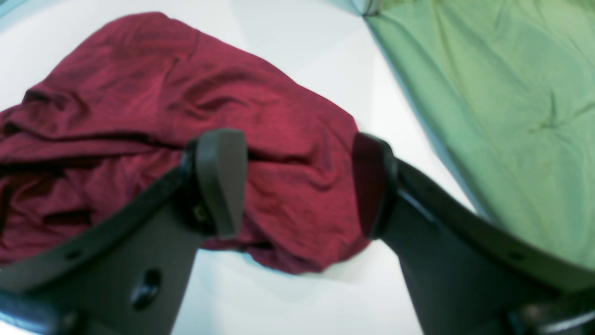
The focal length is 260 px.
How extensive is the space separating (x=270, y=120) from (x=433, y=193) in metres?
0.206

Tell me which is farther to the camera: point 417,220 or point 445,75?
point 445,75

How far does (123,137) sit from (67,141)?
49 mm

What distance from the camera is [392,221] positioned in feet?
0.280

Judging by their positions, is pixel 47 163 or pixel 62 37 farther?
pixel 62 37

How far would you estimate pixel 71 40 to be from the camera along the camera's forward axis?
0.331 metres

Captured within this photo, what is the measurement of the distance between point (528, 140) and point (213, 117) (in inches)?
13.79

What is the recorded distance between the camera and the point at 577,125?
11.86 inches

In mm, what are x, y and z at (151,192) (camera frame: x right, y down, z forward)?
(-44, 7, 77)

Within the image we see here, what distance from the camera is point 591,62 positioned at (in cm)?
34.9

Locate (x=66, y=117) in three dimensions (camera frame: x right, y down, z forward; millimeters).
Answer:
(-218, -48, 237)

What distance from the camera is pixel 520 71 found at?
32.9cm

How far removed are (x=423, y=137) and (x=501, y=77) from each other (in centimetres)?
15.1

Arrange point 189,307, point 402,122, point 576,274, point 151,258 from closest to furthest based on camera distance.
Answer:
point 576,274 → point 151,258 → point 189,307 → point 402,122

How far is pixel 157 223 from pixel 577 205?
1.248 feet

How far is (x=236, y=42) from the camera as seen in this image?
1.114 ft

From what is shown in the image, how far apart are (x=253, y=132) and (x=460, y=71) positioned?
0.874 feet

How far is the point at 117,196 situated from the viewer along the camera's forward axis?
220 mm

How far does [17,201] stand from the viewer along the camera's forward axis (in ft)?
0.721

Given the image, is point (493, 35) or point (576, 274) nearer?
point (576, 274)

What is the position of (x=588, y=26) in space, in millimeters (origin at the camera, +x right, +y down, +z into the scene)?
(448, -218, 381)

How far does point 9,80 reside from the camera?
29.7 cm

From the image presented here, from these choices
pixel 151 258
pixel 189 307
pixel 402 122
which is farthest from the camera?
pixel 402 122
